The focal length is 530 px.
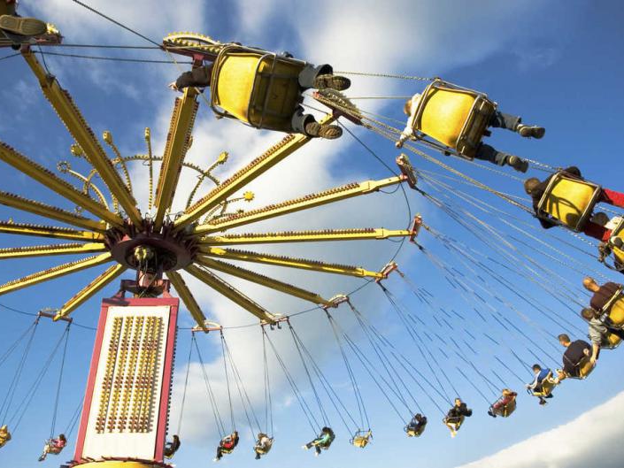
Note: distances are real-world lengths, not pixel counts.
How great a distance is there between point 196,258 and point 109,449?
20.3 ft

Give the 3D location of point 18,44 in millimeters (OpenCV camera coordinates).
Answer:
(-4074, -2626, 7321)

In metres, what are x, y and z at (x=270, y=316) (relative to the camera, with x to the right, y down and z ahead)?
(-1.61, 3.17, 20.53)

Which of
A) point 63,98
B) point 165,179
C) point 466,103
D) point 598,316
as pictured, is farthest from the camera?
point 165,179

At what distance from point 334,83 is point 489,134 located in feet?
6.86

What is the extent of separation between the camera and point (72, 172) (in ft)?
55.9

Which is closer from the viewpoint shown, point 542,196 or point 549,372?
point 542,196

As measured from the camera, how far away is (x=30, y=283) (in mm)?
17750

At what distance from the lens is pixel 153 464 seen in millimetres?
12863

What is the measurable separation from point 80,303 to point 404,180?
12.9 meters

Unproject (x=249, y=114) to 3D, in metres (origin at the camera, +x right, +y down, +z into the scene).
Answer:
(-0.86, -1.63, 7.28)

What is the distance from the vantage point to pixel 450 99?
696cm

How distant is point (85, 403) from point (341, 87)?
11.3 m

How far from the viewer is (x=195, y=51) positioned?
921cm

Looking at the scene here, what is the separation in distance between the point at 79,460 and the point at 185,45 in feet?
33.0

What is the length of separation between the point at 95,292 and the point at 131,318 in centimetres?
488

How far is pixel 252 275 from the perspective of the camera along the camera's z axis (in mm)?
17714

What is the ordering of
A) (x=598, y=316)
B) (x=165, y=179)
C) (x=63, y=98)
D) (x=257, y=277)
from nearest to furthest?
(x=598, y=316), (x=63, y=98), (x=165, y=179), (x=257, y=277)

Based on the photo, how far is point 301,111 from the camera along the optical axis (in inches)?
288

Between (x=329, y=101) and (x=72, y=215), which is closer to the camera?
(x=329, y=101)

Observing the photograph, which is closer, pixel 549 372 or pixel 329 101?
pixel 329 101

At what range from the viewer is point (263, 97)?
7.13 meters

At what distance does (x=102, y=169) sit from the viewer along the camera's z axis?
13504 mm
